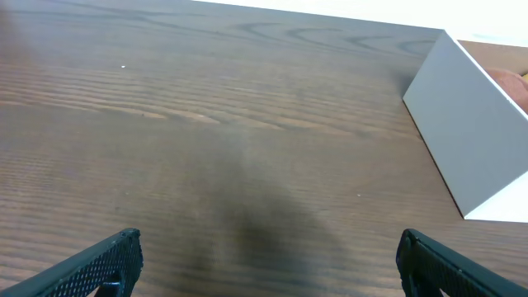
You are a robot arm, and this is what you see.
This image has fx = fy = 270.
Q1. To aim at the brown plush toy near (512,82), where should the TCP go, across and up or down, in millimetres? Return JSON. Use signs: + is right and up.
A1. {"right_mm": 235, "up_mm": 18}

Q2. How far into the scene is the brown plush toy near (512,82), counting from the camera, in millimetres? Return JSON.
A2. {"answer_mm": 252}

